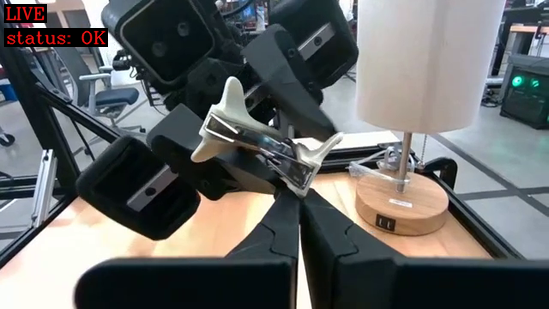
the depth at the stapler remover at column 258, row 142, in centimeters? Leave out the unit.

12

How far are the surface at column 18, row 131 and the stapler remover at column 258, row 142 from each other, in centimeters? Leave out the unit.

457

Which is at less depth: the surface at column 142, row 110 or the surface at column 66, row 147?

surface at column 66, row 147

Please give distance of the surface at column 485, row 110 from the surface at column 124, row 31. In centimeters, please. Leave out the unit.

408

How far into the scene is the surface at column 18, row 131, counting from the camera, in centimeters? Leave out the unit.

341

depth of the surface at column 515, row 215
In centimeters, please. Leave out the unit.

165

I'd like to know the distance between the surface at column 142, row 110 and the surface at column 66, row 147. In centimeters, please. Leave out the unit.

291

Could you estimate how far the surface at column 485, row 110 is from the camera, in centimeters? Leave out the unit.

325

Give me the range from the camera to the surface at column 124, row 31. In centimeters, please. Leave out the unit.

15

